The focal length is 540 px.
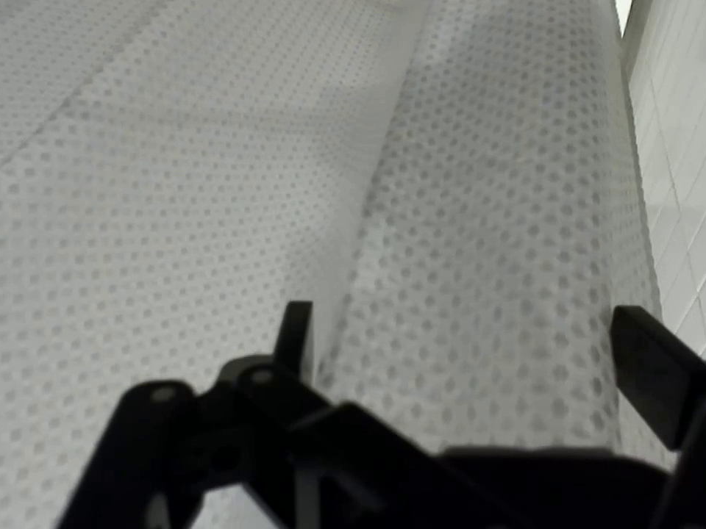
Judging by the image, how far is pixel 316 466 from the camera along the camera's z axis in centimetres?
8.9

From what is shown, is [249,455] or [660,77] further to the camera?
[660,77]

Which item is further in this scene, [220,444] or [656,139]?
[656,139]

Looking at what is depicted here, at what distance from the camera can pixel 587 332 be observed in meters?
0.16

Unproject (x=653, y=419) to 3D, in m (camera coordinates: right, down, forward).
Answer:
(0.076, 0.039, 0.135)

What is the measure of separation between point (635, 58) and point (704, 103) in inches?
19.84

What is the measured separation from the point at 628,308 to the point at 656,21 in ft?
3.60

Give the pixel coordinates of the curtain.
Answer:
(479, 221)

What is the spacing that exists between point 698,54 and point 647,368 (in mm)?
816

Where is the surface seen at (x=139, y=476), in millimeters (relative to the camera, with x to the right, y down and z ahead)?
(-33, 33, 85)

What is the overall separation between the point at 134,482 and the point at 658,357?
120 millimetres

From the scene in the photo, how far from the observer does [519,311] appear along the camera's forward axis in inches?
6.77

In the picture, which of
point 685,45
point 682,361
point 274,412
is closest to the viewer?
point 274,412

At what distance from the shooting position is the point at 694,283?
0.69 meters

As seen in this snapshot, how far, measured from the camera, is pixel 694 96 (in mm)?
755

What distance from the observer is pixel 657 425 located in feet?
0.43

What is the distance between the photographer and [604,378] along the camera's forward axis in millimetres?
150

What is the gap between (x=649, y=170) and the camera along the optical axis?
95.7 cm
